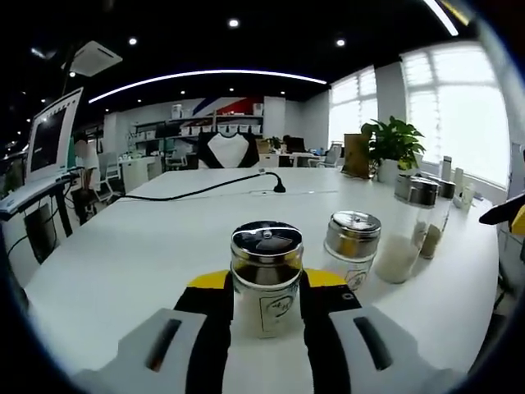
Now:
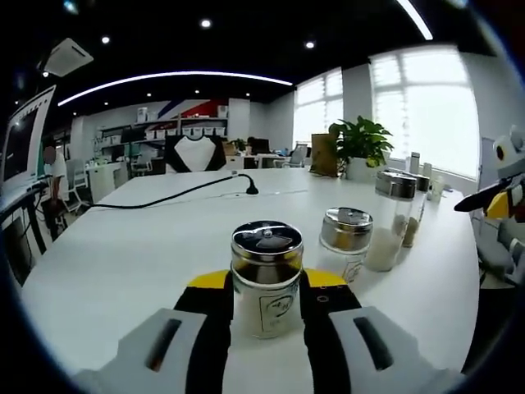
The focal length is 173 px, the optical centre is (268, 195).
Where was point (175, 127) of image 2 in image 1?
[211, 124]
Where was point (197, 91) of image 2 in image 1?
[231, 89]
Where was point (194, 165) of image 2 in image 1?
[226, 161]
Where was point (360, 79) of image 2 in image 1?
[393, 78]
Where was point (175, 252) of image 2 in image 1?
[193, 243]
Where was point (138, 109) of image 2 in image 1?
[172, 106]
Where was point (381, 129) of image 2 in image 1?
[413, 130]
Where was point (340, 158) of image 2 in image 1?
[372, 159]
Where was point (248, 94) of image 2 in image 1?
[283, 93]
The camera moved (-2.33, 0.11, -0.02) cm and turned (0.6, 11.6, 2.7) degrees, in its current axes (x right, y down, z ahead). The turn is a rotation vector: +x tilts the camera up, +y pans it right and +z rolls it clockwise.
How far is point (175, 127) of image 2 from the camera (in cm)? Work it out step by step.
Same point in image 1: (211, 124)
Lens distortion: too large to triangulate
Estimated depth ≈ 420.1 cm
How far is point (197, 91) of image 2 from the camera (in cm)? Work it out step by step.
Same point in image 1: (231, 89)
Lens distortion: too large to triangulate
Estimated depth ≈ 402.2 cm
